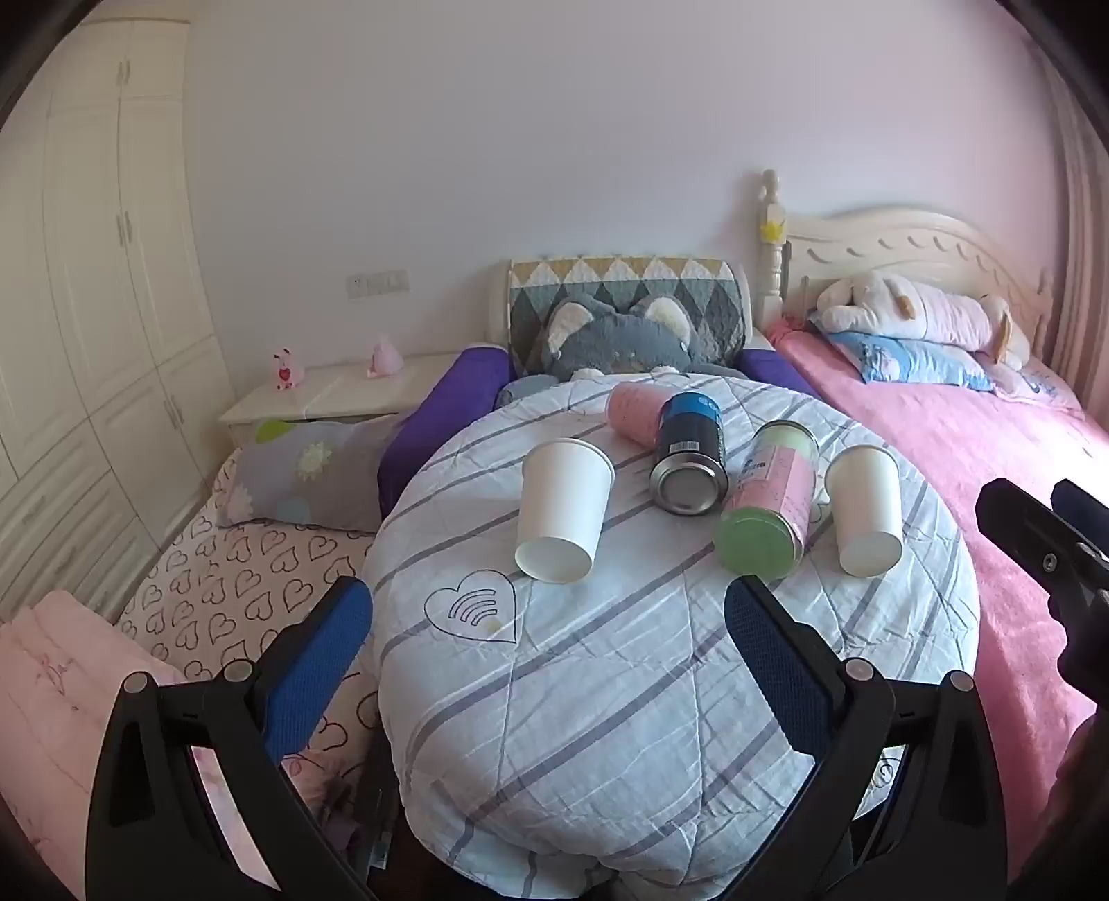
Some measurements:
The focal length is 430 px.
**Question:** narrower than 3.5 cm, the white paper cup at x=568, y=477? Reply YES or NO.
**Answer:** NO

**Question:** Please tell me whether the striped cloth or the pink canister at x=637, y=405 is farther from the camera.
**Answer:** The pink canister

**Question:** The pink canister at x=637, y=405 is how far from the nightstand at x=333, y=392? Roughly is fine.
**Answer:** 120 cm

**Question:** Before I go further, how long is the white paper cup at x=568, y=477? Roughly is fine.
**Answer:** 11 cm

